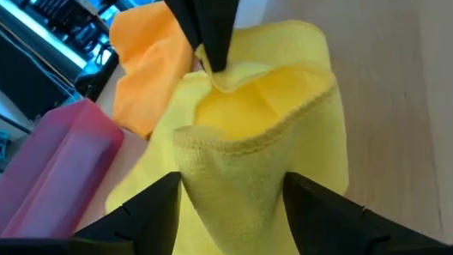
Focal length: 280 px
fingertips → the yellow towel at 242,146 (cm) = 3
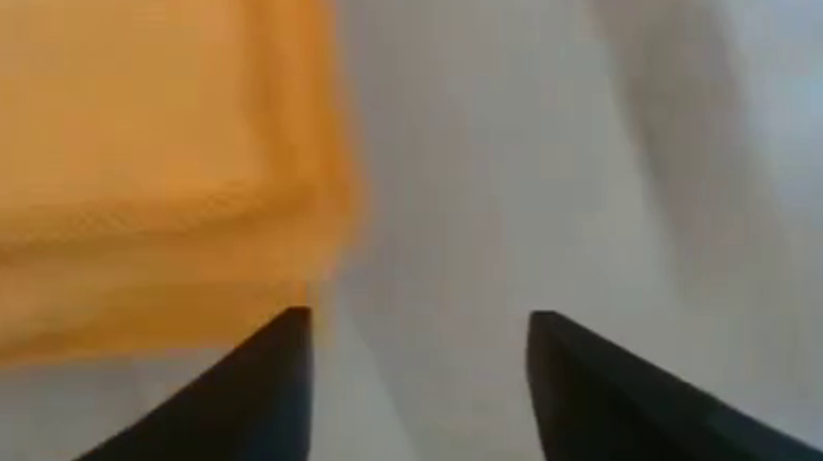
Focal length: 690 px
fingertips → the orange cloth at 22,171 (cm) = 8
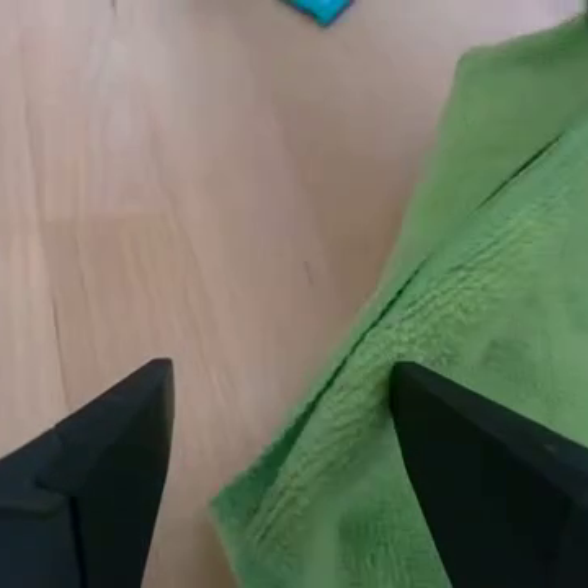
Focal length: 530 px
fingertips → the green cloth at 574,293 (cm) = 14
